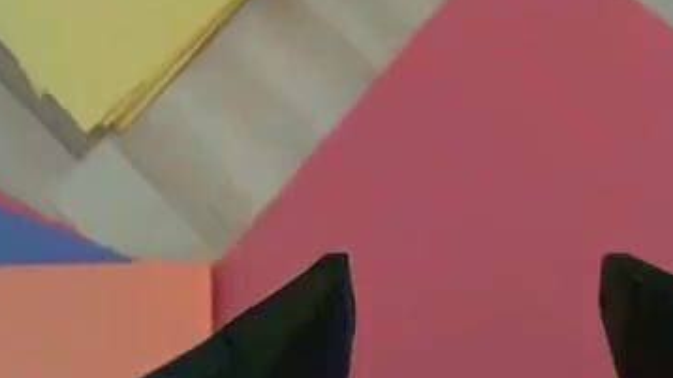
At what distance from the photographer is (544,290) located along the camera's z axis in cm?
29.8

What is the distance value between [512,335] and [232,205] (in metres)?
0.161

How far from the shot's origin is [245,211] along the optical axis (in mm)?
335

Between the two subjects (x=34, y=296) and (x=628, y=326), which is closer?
(x=628, y=326)

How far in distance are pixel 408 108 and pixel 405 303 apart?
0.340 feet

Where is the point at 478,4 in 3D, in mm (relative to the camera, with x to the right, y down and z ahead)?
(79, -103, 330)

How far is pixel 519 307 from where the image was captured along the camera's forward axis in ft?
0.983

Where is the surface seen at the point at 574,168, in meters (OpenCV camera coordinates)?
(0.125, -0.011, 0.305)

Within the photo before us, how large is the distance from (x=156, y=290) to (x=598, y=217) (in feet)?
0.764

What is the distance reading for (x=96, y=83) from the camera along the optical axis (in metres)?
0.360

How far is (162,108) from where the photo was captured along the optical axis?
0.353 m

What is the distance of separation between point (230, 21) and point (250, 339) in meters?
0.307

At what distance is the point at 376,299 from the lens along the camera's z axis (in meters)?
0.314

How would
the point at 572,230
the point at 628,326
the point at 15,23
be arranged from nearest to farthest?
1. the point at 628,326
2. the point at 572,230
3. the point at 15,23

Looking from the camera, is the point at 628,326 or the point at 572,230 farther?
the point at 572,230

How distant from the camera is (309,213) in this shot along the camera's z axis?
0.328 metres

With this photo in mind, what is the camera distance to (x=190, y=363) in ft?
0.224

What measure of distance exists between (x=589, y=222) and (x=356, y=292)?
0.126 m

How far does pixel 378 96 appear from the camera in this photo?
0.332 meters

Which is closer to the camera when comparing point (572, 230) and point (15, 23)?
point (572, 230)

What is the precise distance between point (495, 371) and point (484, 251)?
60 millimetres

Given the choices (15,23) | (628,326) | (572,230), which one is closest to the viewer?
(628,326)

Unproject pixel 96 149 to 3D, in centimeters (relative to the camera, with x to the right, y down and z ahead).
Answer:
(-12.9, -2.2, 35.6)
